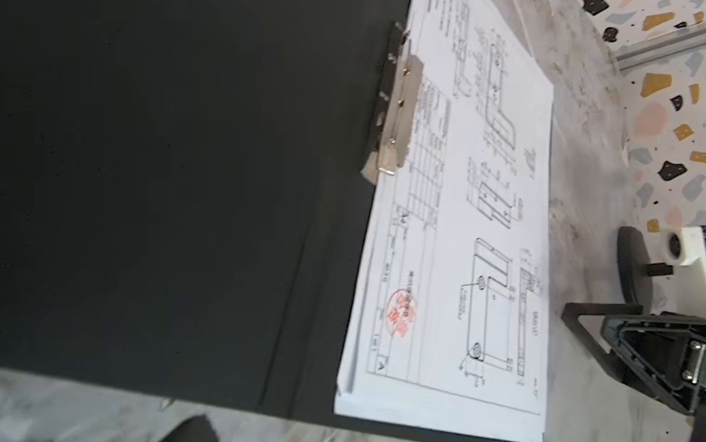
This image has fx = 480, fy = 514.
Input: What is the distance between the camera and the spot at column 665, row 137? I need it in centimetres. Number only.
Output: 70.1
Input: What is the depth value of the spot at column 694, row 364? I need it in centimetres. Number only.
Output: 30.6
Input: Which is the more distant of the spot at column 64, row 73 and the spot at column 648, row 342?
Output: spot at column 648, row 342
